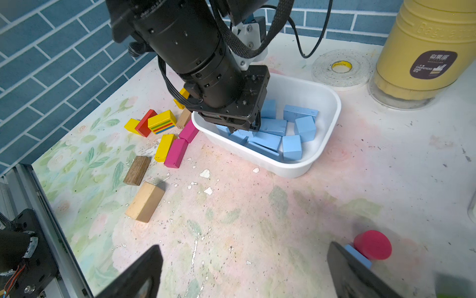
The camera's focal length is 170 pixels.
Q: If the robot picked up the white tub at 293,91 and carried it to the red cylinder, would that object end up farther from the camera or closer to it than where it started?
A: closer
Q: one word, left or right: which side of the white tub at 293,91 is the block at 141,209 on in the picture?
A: left
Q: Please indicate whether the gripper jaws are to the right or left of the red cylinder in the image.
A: left
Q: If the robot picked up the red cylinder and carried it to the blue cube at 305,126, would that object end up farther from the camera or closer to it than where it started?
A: farther
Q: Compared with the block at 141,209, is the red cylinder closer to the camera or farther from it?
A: closer
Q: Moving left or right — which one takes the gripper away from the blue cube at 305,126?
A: left
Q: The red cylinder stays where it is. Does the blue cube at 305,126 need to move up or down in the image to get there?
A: down
